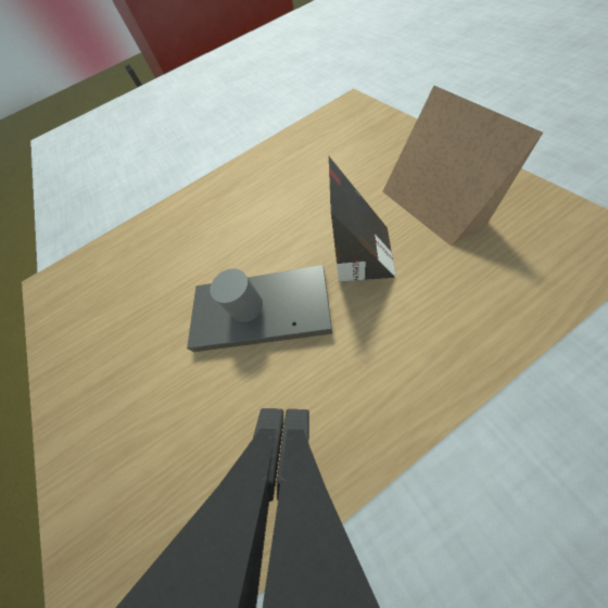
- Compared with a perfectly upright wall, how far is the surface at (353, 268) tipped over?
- 0°
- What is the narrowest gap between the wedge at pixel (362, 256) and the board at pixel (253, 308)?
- 1.2 cm
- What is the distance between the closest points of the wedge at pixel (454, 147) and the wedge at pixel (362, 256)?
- 2.9 cm
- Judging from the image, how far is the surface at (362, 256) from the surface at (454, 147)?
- 12.7 cm
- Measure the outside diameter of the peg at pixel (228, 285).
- 3.2 cm
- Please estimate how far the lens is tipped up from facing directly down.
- 29°
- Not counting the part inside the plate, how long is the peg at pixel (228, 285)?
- 3.9 cm
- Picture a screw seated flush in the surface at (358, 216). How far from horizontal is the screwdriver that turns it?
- 31°
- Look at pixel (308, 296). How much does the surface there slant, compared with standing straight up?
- 90°
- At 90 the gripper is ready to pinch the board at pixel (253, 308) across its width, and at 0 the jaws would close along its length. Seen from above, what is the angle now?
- 6°
